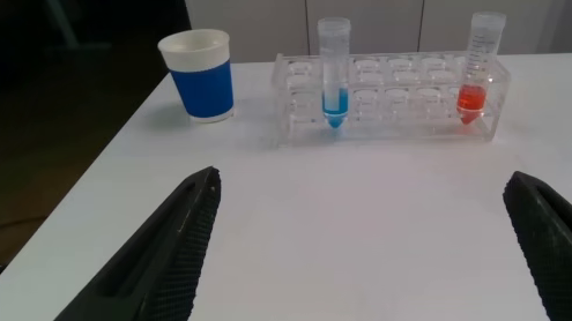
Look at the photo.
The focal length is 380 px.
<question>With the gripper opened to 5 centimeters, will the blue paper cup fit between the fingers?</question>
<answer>no</answer>
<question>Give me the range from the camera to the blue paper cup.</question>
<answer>Roughly 40.7 centimeters.</answer>
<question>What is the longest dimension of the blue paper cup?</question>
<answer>I make the blue paper cup about 10.8 centimeters.</answer>
